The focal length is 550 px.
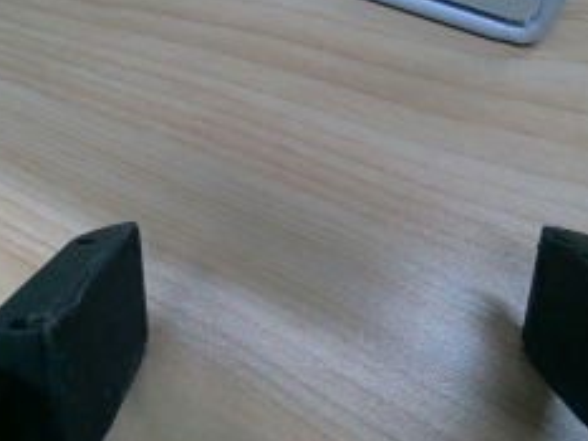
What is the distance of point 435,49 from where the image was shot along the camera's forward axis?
0.141 m

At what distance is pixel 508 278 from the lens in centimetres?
10.9

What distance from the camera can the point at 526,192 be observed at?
119 mm

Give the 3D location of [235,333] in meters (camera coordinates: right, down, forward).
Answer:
(-0.011, 0.022, 0.103)

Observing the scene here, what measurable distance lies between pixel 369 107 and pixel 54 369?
0.094m

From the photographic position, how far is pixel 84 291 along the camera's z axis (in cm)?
6.9

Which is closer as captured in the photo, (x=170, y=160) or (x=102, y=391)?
(x=102, y=391)

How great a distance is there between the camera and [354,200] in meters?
0.118

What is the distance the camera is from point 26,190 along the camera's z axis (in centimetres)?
11.9

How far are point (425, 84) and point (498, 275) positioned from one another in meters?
0.052

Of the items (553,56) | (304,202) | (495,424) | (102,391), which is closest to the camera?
(102,391)

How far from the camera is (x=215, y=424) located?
95 millimetres

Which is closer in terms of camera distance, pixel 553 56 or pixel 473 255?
pixel 473 255

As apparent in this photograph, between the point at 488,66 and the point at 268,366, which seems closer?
the point at 268,366

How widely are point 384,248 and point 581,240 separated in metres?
0.038

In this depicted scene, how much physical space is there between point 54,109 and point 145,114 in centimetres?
2.2

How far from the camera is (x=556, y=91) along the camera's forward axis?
0.439 ft

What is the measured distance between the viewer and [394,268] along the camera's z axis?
0.361 feet

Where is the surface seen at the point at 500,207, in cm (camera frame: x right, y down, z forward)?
(4.4, -0.3, 11.7)

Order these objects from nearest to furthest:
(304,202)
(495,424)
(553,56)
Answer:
(495,424) < (304,202) < (553,56)

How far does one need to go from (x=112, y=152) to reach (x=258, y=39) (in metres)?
0.048

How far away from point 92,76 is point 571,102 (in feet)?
0.382

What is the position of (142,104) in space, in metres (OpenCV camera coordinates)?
(-0.036, -0.027, 0.131)
